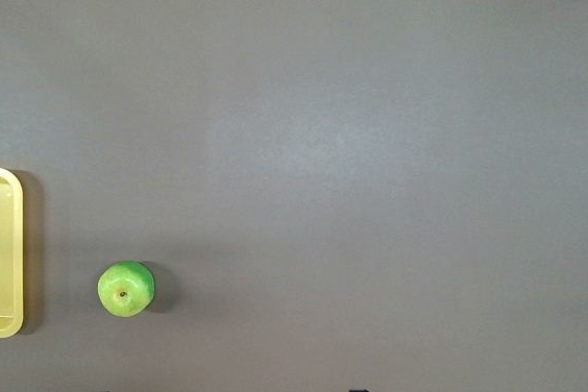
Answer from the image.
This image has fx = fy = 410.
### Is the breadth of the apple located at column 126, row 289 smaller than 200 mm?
Yes.

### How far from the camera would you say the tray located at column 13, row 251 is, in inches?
Its depth is about 23.9 in.

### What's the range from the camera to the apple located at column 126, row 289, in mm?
Approximately 576 mm.

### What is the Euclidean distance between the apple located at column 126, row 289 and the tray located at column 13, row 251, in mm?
~193 mm

